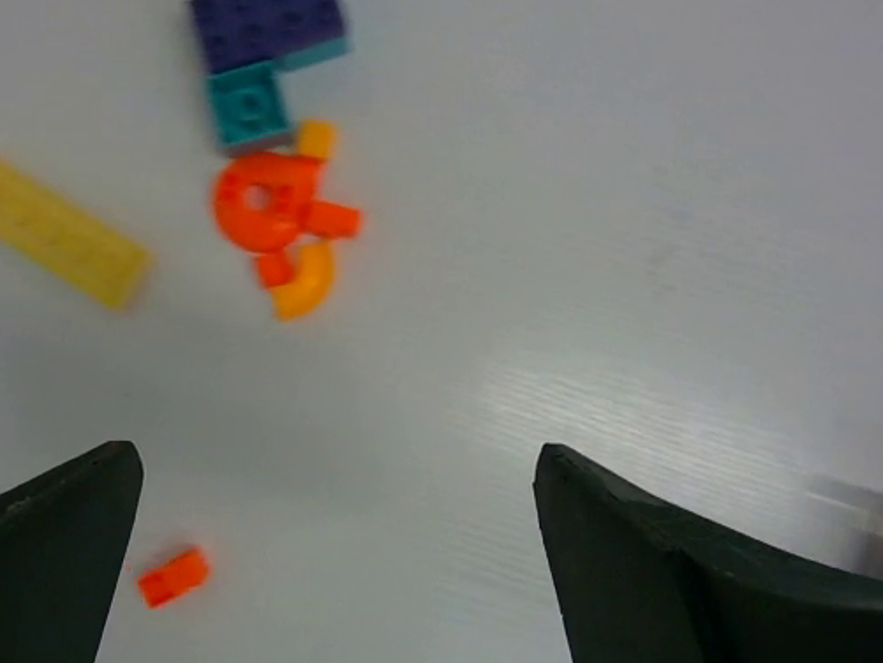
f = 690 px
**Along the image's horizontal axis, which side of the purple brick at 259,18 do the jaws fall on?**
Right.

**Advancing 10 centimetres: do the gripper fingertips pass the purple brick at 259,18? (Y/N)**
N.

